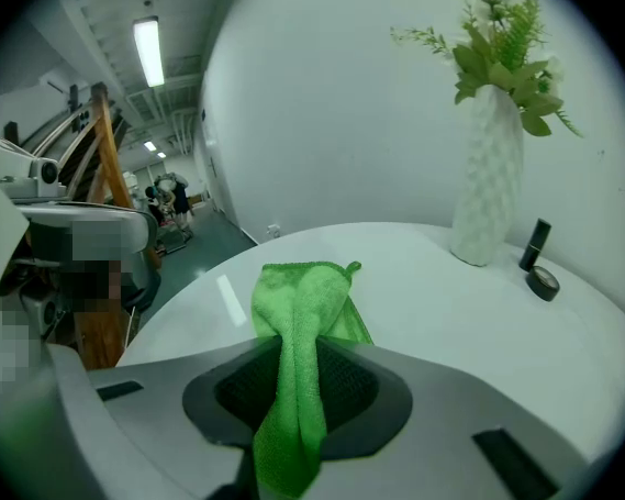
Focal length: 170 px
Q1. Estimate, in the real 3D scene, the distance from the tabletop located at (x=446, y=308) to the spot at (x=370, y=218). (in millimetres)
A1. Approx. 394 mm.

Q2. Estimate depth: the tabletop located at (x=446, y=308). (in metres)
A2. Approx. 0.124 m.

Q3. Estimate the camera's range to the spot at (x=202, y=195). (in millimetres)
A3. Approx. 3802 mm.

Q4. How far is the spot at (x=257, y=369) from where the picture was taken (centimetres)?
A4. Approx. 6.8 cm.

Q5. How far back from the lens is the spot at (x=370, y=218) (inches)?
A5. Approx. 19.1 in.

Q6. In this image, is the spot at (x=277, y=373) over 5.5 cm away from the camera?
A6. Yes.

